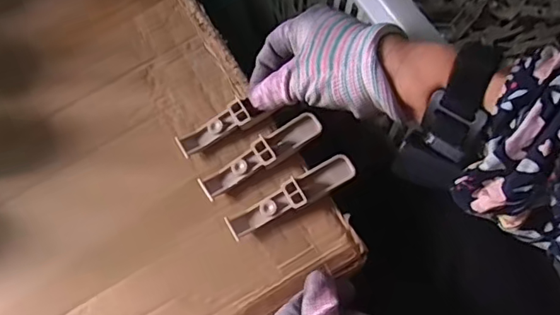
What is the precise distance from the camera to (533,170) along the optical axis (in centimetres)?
28.7

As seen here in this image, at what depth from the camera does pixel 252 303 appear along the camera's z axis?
335 mm

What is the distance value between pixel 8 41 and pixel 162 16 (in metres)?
0.140

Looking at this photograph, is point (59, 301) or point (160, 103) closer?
point (59, 301)

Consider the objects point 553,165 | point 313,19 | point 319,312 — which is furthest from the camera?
point 313,19

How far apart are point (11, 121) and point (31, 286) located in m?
0.143

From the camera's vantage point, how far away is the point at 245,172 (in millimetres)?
367

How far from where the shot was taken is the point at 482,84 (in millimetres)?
299

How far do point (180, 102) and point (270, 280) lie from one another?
16.4 centimetres

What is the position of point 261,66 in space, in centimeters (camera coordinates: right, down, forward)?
(-1.6, -6.9, 39.9)

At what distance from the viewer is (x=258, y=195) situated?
371 mm

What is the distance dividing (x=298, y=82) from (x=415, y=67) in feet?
0.251

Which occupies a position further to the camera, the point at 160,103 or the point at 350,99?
the point at 160,103

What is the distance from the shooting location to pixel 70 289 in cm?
34.3

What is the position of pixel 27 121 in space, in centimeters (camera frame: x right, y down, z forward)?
(-21.1, -2.9, 40.4)

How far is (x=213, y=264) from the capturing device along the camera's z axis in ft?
1.143

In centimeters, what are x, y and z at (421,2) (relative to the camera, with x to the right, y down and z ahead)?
(17.9, -19.5, 68.9)

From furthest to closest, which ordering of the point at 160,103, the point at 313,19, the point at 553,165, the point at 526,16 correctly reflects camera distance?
1. the point at 526,16
2. the point at 160,103
3. the point at 313,19
4. the point at 553,165

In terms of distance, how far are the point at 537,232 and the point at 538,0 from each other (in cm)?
44.0

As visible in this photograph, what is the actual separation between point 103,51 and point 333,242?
0.258m

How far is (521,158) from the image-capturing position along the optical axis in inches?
11.51

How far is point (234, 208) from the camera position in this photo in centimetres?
36.7

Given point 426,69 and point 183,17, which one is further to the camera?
point 183,17
